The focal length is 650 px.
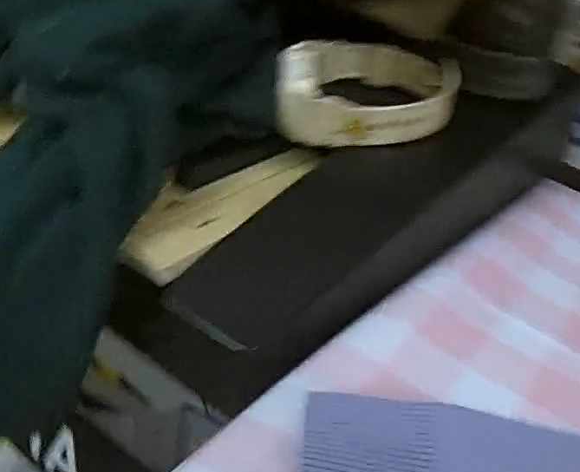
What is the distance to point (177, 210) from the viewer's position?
0.884ft

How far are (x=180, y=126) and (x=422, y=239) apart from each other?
0.398 ft

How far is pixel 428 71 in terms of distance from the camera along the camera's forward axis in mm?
326

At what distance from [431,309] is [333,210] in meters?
0.060

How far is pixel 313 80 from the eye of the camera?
31.2cm

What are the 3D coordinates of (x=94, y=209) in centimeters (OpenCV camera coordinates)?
(-7.5, -1.3, 24.0)

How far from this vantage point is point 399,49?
1.073 feet

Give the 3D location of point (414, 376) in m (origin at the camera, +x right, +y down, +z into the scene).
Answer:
(0.046, 0.052, 0.233)

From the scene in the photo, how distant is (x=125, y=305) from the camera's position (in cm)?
24.8

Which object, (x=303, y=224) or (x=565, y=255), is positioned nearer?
(x=303, y=224)

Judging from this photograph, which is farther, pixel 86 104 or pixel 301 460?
pixel 86 104

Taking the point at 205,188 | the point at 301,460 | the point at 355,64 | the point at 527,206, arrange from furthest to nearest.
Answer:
the point at 527,206, the point at 355,64, the point at 205,188, the point at 301,460

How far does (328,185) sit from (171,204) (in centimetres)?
6.9

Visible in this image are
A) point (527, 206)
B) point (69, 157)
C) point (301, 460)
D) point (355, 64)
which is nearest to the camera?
point (301, 460)

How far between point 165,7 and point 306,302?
146 millimetres

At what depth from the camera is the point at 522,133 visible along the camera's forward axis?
1.143 feet

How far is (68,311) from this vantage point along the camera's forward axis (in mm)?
234

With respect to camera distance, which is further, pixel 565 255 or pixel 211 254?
pixel 565 255

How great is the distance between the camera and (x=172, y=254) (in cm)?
25.0

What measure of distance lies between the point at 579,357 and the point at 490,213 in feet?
0.346

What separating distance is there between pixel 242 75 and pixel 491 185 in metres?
0.142

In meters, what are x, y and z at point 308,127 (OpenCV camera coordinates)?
(0.007, -0.051, 0.302)

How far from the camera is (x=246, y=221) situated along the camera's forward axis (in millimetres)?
270
